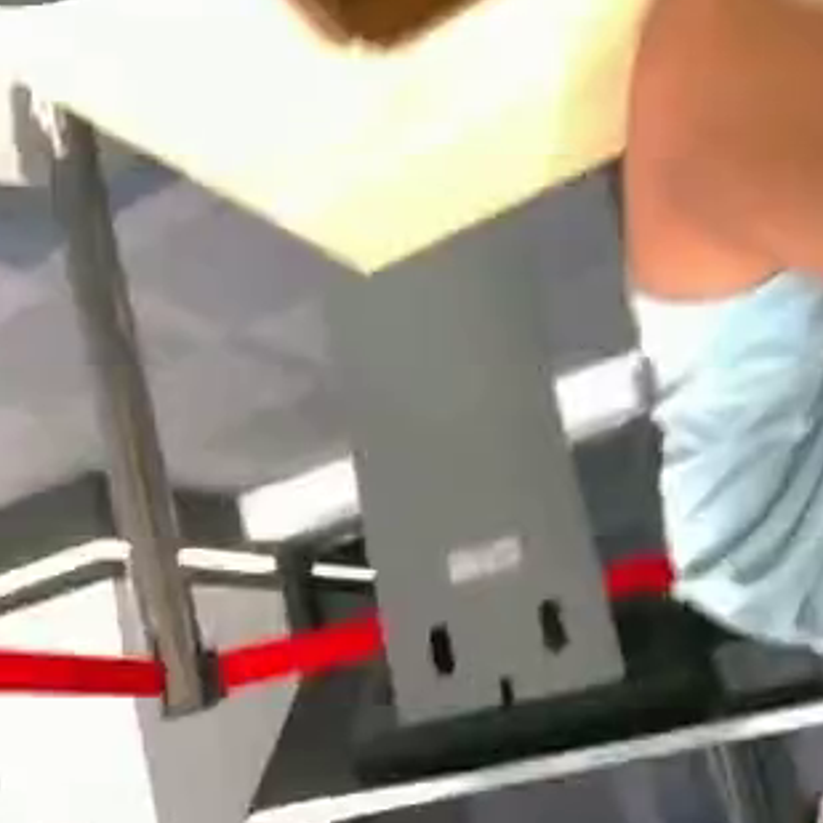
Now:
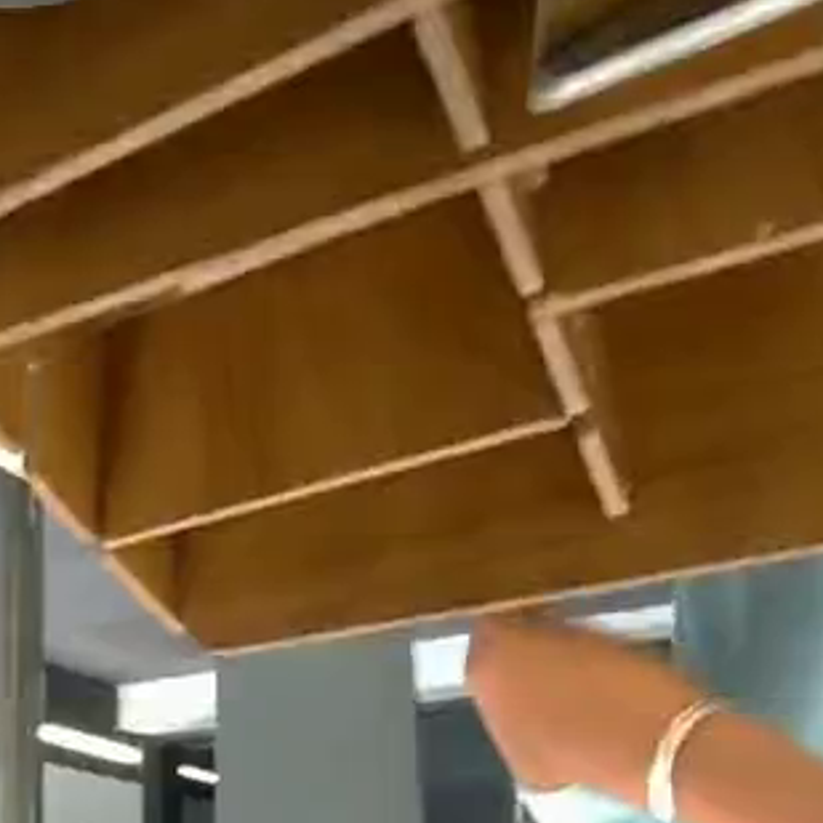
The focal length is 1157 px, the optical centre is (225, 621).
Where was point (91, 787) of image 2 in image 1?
[236, 600]
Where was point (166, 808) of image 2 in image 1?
[309, 610]
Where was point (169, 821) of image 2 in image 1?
[313, 621]
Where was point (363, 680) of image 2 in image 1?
[497, 385]
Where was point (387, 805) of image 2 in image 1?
[547, 513]
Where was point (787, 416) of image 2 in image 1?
out of view
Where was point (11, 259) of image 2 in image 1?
out of view
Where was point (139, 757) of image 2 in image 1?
[274, 565]
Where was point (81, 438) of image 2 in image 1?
out of view
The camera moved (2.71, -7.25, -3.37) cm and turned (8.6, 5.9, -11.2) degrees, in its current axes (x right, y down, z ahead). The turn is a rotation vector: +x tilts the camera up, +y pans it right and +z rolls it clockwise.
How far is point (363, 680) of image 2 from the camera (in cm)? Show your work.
In image 1: (497, 385)
Lens distortion: small
Without the rotation = (497, 385) rotated by (-8.6, -5.9, 11.2) degrees = (393, 607)
Parallax in y = 607 - 680 = -73 px
Pixels from centre = 607 - 621 = -14 px
Depth = (focal length * move down - pixels from centre * move ahead) / parallax = (1157 * (-7.25) - (-14) * (-3.37)) / (-73) = (-8388.25 - 47.18) / (-73) = -8435.43 / (-73) = 115.6 cm
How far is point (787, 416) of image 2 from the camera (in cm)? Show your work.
In image 1: out of view, so can't triangulate
Depth by eye: about 21.1 cm
